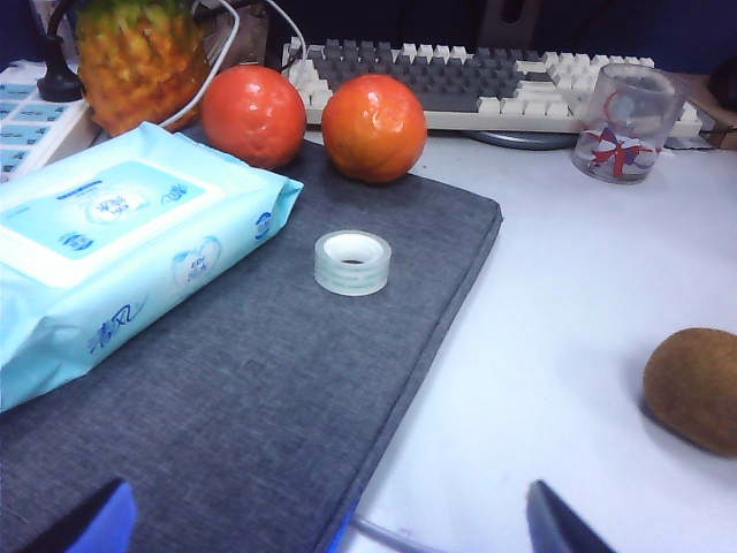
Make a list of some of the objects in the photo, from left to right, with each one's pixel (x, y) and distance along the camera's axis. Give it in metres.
1. blue wet wipes pack: [98, 243]; 0.256 m
2. orange pineapple: [142, 60]; 0.399 m
3. dark gray mat: [252, 415]; 0.237 m
4. clear tape roll: [347, 263]; 0.299 m
5. computer keyboard: [457, 89]; 0.532 m
6. clear glass cup: [632, 110]; 0.457 m
7. brown kiwi fruit: [690, 379]; 0.259 m

